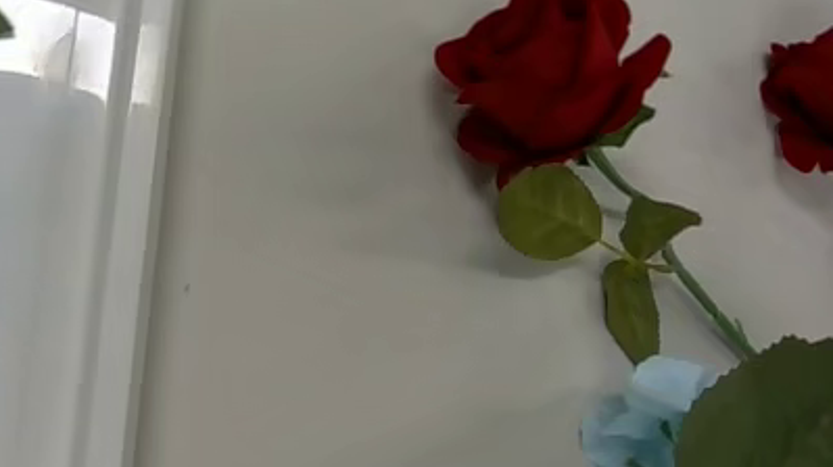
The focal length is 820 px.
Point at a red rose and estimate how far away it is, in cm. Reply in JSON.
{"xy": [552, 71], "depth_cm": 32.7}
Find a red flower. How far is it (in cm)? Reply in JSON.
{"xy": [800, 86], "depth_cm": 42.0}
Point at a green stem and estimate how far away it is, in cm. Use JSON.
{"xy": [729, 330], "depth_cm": 40.4}
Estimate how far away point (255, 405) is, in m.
0.33
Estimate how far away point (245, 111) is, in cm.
35.2
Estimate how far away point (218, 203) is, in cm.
34.2
